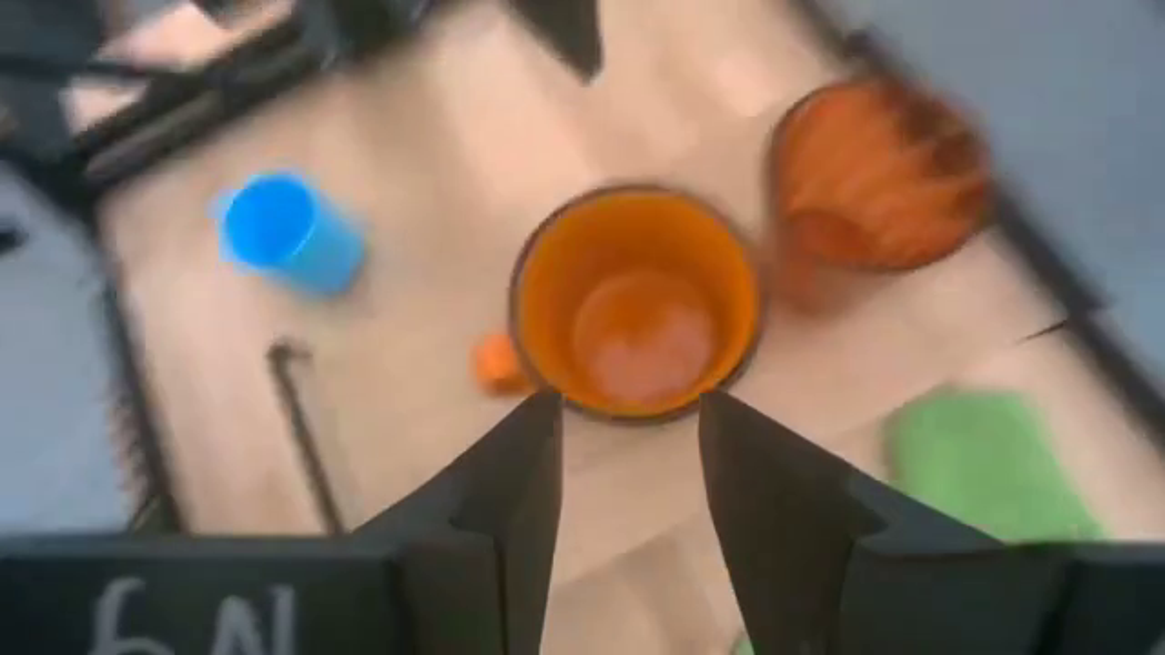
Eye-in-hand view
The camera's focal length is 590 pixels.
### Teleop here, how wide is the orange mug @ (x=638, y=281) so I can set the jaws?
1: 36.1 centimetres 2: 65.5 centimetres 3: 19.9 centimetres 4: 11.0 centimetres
4: 11.0 centimetres

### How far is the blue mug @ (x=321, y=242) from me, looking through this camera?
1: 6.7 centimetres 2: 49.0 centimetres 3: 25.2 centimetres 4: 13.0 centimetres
2: 49.0 centimetres

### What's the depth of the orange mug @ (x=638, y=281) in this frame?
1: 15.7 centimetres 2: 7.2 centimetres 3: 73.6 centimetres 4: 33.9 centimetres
4: 33.9 centimetres

